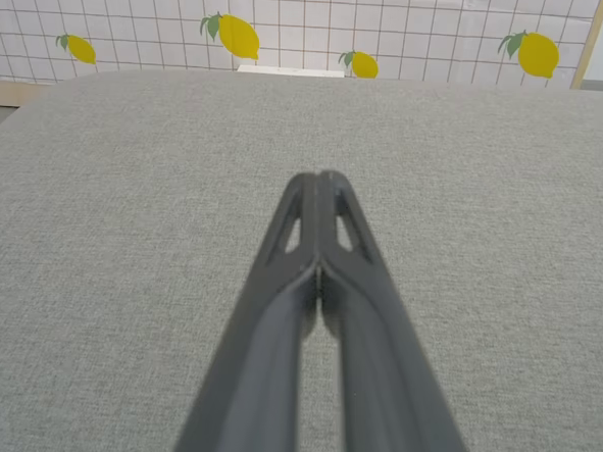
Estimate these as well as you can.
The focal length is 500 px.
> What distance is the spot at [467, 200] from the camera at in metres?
0.320 meters
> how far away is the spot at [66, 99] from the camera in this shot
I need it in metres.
0.449 meters
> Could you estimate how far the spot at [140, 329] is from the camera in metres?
0.256 meters
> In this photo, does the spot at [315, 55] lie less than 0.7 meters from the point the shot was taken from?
No
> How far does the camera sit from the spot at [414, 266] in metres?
0.281 meters
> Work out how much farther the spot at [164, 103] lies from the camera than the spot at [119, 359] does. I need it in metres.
0.183 meters
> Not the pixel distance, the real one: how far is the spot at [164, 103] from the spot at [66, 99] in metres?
0.101 meters
